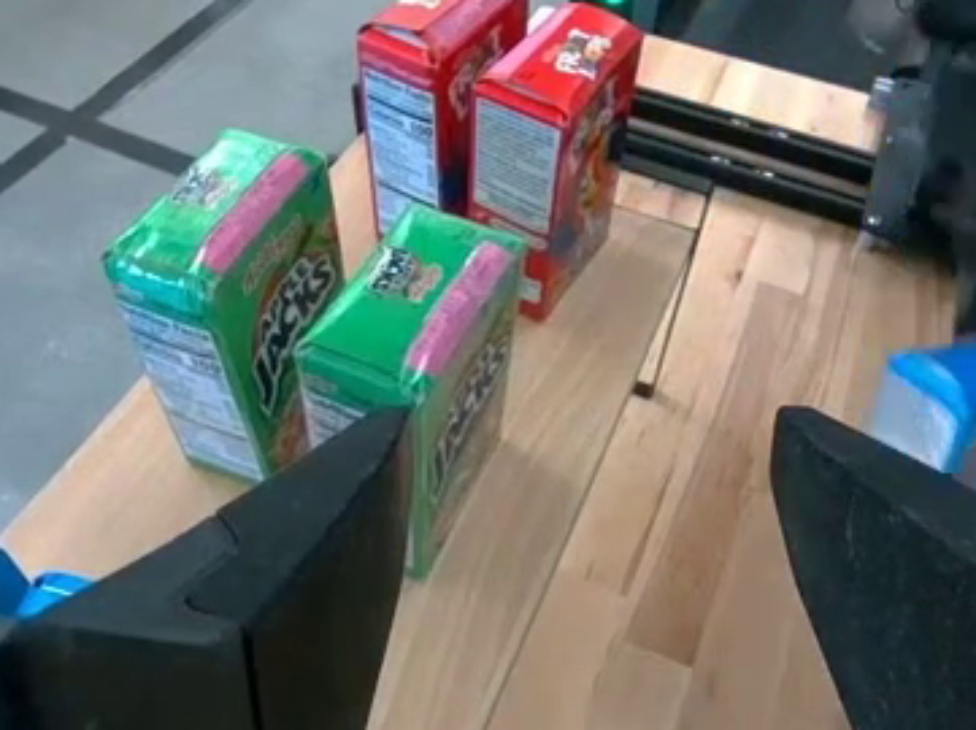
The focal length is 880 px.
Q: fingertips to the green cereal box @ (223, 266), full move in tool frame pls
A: Left 103 mm, down 27 mm, forward 157 mm.
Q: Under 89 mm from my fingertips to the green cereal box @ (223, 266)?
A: No.
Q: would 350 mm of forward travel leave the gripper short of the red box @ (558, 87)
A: No.
